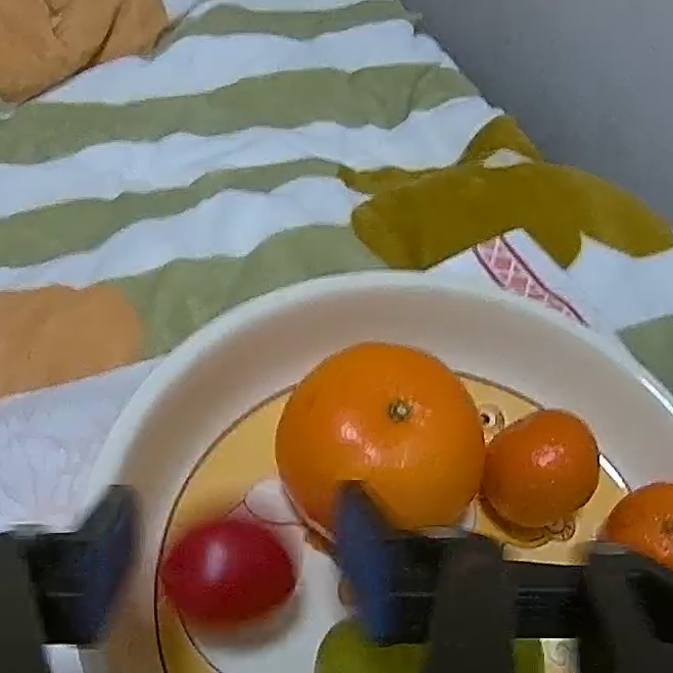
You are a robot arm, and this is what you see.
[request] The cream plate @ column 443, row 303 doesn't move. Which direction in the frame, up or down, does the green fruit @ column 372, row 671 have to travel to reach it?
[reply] Up.
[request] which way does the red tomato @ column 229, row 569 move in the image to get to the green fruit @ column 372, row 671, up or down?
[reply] Down.
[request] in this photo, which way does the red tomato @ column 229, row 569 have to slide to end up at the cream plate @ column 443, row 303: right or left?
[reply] Right.
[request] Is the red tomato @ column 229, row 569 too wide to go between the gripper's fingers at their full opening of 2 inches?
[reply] No.
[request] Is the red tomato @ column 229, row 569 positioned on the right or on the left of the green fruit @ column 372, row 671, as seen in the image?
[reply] Left.
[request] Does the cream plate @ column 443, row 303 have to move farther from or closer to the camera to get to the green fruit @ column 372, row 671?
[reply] Closer.
